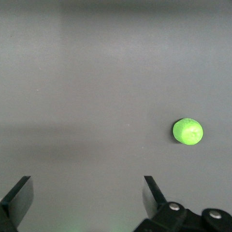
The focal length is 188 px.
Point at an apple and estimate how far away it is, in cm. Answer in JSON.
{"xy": [188, 131], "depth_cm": 50.2}
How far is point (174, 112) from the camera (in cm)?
56.3
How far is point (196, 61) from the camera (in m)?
0.529
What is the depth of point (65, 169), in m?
0.612
